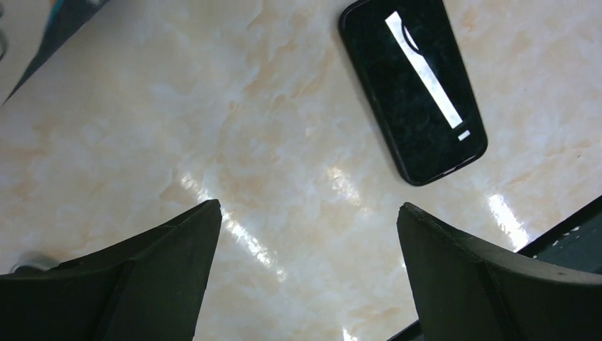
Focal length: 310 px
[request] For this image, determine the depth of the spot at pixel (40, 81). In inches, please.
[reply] 8.7
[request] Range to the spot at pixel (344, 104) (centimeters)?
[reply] 24.4
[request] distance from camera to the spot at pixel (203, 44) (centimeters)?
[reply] 22.4
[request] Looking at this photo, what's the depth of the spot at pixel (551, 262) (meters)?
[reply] 0.294
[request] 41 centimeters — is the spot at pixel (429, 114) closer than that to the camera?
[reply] yes
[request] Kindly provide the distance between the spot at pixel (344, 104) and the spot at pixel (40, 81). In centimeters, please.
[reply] 22.6
